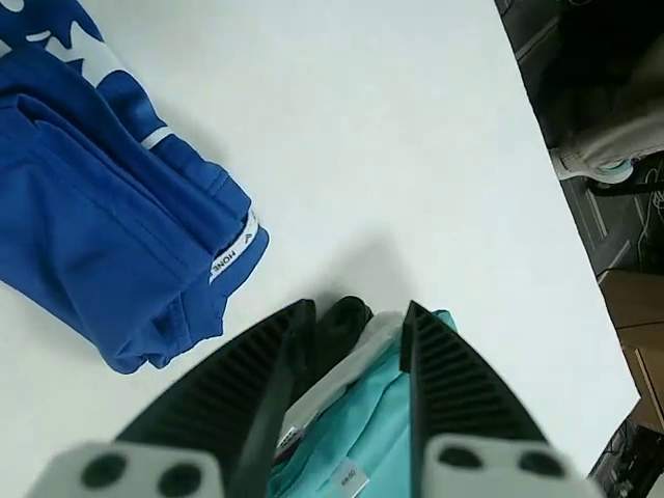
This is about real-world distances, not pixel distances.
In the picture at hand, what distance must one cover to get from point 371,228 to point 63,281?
17.8 cm

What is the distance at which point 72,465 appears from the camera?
72mm

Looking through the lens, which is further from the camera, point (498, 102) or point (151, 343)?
point (498, 102)

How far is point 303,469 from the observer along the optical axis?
22.1 centimetres

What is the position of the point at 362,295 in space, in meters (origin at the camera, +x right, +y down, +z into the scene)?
(0.014, 0.030, 0.308)

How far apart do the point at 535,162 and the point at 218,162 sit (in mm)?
266

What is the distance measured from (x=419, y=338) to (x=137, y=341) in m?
0.142

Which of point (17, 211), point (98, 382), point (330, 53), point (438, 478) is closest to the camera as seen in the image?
point (438, 478)

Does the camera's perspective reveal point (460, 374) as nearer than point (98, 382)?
Yes

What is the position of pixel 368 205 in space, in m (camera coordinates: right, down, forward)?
(0.018, -0.028, 0.304)

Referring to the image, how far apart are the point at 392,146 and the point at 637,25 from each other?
1430 mm

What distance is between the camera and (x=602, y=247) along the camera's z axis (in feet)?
5.473

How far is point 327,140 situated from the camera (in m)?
0.283

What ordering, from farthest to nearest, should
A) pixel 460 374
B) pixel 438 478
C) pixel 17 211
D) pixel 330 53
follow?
1. pixel 330 53
2. pixel 17 211
3. pixel 460 374
4. pixel 438 478

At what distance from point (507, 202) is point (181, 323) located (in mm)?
267

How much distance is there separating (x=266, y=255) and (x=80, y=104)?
12.0cm

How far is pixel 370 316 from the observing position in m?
0.290

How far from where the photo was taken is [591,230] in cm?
162.3

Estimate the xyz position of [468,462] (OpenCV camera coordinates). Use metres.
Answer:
(0.020, 0.034, 0.075)

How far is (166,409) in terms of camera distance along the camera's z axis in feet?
0.293

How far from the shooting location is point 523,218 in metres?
0.386

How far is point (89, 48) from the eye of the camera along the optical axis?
0.199 metres
